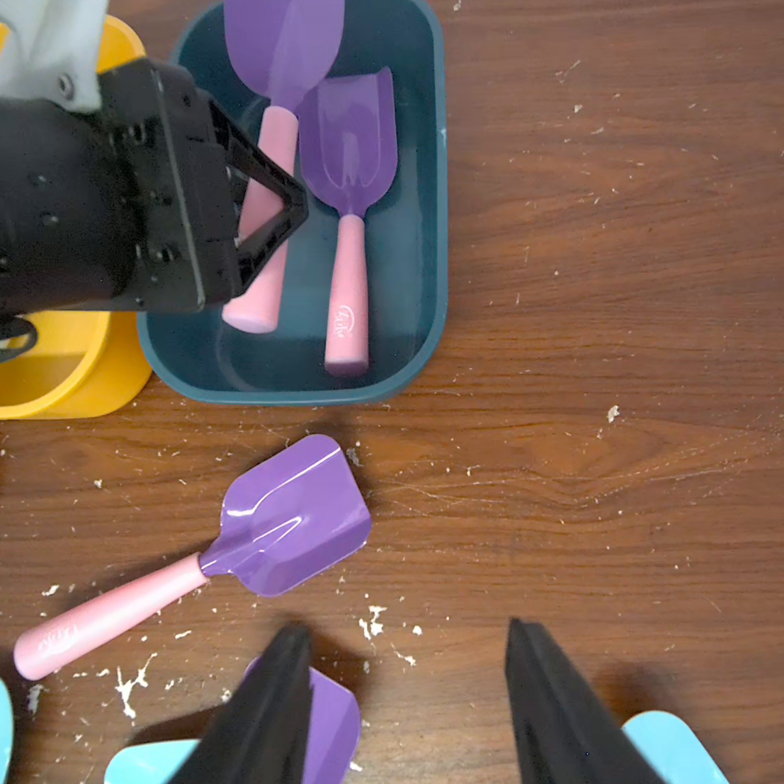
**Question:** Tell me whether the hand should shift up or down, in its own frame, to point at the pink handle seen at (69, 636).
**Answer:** down

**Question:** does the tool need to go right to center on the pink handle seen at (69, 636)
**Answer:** Nope.

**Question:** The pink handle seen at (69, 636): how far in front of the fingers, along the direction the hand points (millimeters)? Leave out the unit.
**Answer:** 109

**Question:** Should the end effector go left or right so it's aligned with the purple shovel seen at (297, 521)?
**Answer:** left

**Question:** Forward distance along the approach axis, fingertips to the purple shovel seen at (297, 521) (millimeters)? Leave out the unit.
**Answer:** 145

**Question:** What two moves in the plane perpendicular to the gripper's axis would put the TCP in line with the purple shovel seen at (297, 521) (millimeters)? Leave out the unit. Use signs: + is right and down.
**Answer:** [-54, 95]

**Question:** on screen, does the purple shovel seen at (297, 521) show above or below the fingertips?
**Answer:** Above.

